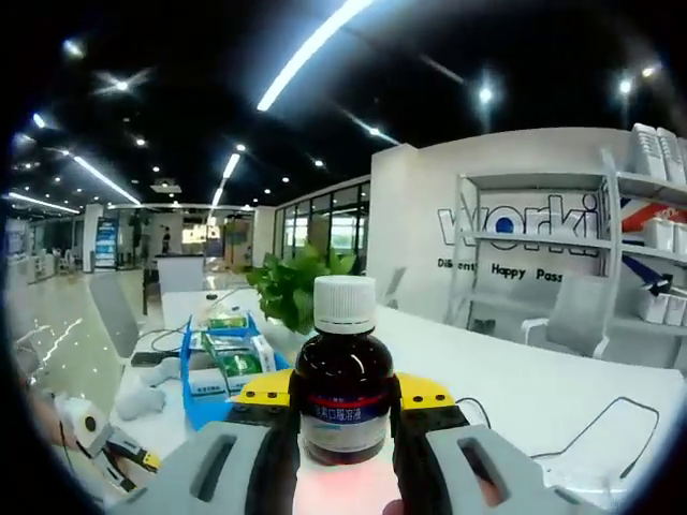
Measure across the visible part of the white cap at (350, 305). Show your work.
Actual span ≈ 2.6 cm
Edges: (313, 305), (375, 305)
Span in the image = 375 − 313 = 62 px
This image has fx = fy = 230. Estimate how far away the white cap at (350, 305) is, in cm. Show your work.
Depth = focal length × actual span ÷ span in the image = 230 × 2.6 ÷ 62 = 9.6 cm
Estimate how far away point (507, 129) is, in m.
1.85
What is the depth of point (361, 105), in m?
2.39
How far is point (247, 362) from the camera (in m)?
0.41
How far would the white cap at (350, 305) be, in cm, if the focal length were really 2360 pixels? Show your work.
Depth = focal length × actual span ÷ span in the image = 2360 × 2.6 ÷ 62 = 99.0 cm
